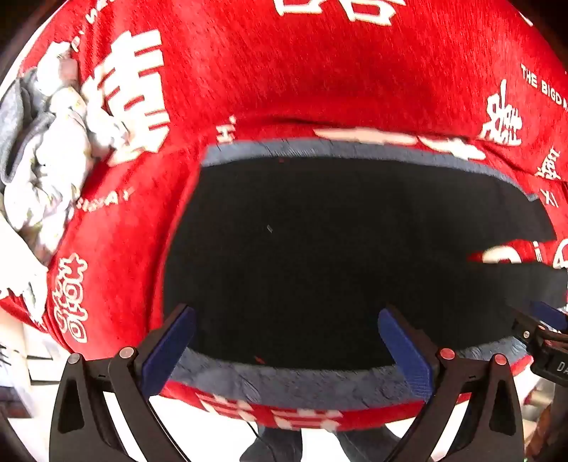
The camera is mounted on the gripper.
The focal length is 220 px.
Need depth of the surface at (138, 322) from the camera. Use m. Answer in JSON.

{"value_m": 0.264}

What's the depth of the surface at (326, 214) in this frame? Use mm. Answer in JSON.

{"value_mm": 255}

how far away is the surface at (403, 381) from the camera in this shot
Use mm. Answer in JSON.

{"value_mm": 181}

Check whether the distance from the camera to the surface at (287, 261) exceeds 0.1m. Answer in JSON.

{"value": true}

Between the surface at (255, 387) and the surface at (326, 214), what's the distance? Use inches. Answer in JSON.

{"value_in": 8.3}

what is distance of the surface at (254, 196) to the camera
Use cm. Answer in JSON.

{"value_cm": 27.7}

